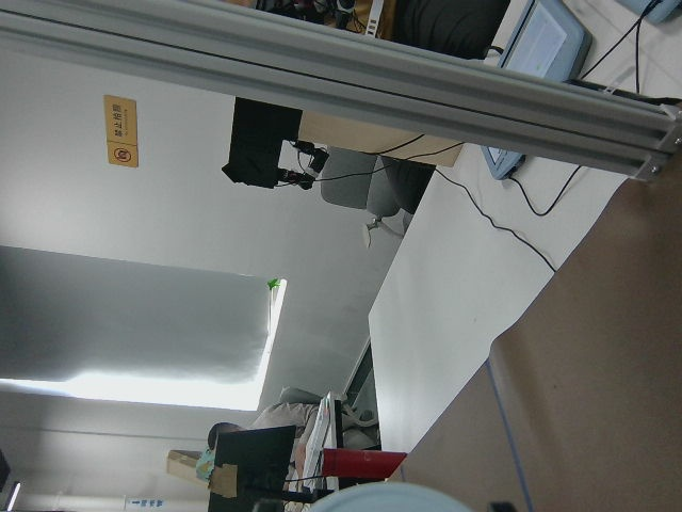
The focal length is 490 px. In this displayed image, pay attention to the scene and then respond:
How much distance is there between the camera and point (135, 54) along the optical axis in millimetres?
367

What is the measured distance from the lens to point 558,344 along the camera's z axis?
0.601 m

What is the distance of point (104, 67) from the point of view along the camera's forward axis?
14.58 inches

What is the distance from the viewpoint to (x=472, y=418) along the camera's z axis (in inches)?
30.55

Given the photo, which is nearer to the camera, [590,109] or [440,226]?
[590,109]

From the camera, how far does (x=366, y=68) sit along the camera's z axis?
39.3cm

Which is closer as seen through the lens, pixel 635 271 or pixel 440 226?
pixel 635 271

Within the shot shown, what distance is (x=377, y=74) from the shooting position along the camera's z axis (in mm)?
395

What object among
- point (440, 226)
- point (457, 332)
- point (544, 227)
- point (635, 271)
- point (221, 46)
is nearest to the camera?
point (221, 46)

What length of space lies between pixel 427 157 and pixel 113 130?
1.985 m

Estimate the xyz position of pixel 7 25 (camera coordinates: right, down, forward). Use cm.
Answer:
(-23.3, -15.9, 34.0)

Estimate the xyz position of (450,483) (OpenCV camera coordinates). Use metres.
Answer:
(0.179, 0.380, 0.817)

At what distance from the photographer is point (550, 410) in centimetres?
60.1

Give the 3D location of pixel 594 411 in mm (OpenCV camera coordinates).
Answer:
(272, 169, 532)

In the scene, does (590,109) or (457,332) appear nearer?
(590,109)

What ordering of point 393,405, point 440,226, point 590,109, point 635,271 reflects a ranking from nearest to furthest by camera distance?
point 590,109, point 635,271, point 440,226, point 393,405

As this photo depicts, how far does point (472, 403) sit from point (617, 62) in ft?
1.814

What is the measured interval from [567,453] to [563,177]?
439 mm

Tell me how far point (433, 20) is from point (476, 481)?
3.594 feet

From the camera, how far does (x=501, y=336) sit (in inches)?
28.27

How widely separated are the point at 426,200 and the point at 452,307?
370 millimetres

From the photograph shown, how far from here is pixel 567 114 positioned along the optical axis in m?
0.430

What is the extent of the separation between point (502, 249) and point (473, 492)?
0.441 metres
